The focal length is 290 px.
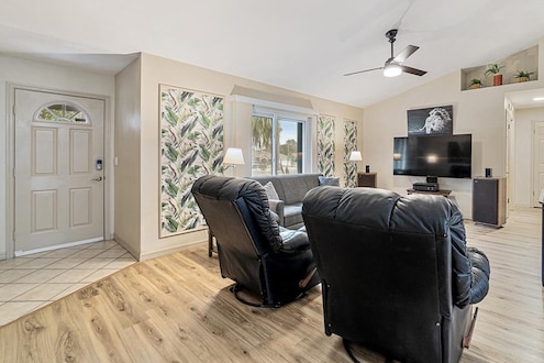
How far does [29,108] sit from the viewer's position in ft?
12.7

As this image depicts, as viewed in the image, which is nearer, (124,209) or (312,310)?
(312,310)

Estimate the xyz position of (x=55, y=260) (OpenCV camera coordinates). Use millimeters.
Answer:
(-2602, 929, 3790)

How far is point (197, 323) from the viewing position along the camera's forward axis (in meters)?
2.29

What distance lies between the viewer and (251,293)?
2.75 metres

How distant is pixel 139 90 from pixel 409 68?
3465mm

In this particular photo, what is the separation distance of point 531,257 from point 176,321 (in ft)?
13.5

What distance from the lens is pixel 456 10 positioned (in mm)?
3488

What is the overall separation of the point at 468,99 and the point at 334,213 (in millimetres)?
5698

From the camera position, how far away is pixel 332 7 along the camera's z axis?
3.06m

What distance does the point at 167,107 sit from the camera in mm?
3763

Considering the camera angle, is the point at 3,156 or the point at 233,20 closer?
the point at 233,20

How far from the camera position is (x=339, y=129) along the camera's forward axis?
6.45 meters

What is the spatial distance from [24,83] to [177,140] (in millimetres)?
1973

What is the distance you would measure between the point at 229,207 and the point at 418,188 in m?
5.00

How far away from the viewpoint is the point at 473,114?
5436 mm

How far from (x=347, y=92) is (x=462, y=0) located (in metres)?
2.73

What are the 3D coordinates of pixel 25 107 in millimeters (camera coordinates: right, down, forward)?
(-3114, -966, 3860)

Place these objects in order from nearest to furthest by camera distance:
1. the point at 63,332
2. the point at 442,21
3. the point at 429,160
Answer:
the point at 63,332 → the point at 442,21 → the point at 429,160

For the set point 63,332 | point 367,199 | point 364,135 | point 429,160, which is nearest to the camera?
point 367,199

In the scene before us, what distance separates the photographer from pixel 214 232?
2657mm

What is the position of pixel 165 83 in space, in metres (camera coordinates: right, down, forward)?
(-1.35, -1.27, 3.71)

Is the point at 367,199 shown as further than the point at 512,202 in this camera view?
No
